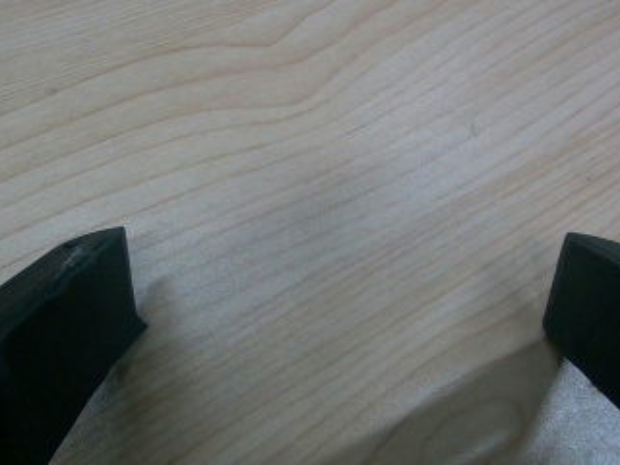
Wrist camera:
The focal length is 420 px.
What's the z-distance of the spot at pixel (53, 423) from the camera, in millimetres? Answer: 61 millimetres
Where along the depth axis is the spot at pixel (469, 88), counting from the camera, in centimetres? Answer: 12.6 centimetres
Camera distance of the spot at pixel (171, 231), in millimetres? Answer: 105 millimetres
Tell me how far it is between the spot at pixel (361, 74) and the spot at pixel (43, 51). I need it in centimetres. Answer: 9.9 centimetres
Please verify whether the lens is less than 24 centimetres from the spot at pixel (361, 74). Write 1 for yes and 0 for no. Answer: 1
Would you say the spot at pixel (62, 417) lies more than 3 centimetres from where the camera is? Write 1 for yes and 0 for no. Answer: 1
